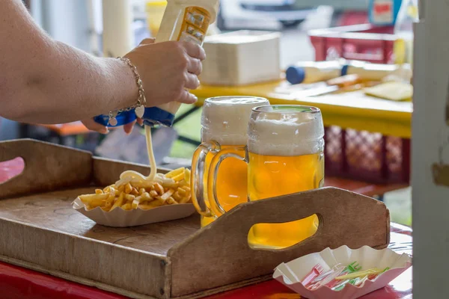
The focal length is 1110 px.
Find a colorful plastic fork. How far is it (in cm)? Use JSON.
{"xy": [361, 273], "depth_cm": 124.0}
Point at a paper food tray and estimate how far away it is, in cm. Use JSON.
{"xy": [135, 214], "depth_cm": 141.7}
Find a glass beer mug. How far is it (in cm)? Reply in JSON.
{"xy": [278, 167], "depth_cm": 128.7}
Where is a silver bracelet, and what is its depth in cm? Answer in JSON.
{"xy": [139, 99], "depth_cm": 144.1}
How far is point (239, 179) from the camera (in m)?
1.370
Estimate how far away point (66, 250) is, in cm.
127.7
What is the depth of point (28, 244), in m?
1.321
